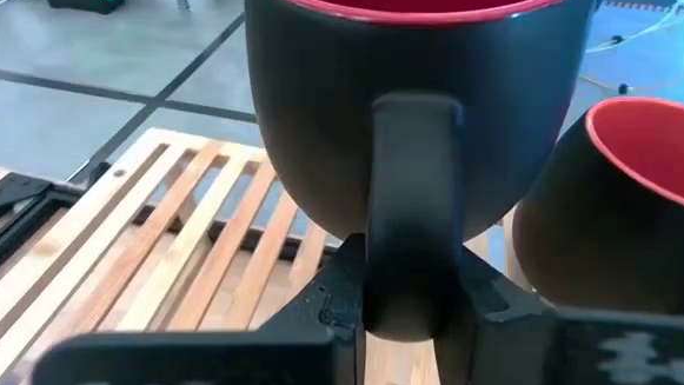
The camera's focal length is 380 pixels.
depth from camera for the red-lined mug at (418, 114)
~77 millimeters.

I'd like to know which is nearer the camera: the point at (271, 170) or the point at (317, 94).
The point at (317, 94).

Please compare the point at (666, 173) and the point at (105, 178) and say which is nearer to the camera.
The point at (666, 173).

